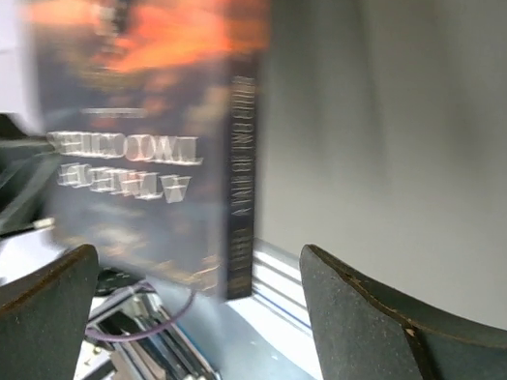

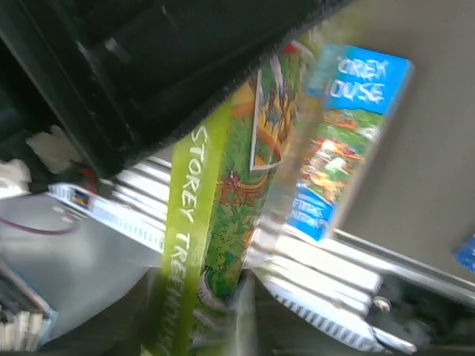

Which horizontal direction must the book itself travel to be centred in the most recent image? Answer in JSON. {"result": "left"}
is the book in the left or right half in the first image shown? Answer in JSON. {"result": "left"}
